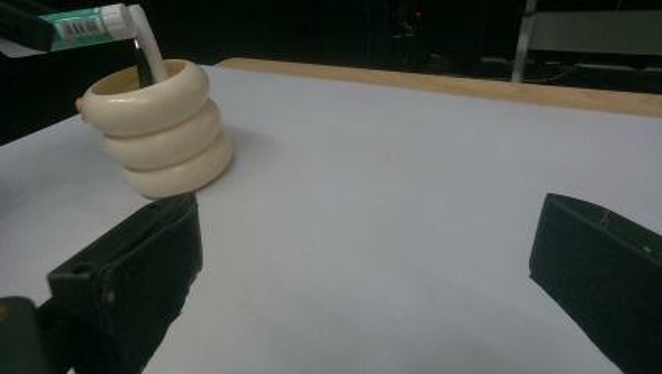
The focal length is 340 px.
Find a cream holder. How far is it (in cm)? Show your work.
Position in the image: (156, 120)
Endpoints: (107, 147), (218, 109)
Apparent size = sqrt((218 - 107)^2 + (147 - 109)^2) = 117 px
Physical size: about 9.5 cm
Distance from the camera = focal length * physical size / apparent size = 340 * 9.5 / 117 = 27.6 cm
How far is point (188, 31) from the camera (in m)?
0.860
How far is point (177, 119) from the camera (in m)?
0.270
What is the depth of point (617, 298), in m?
0.065
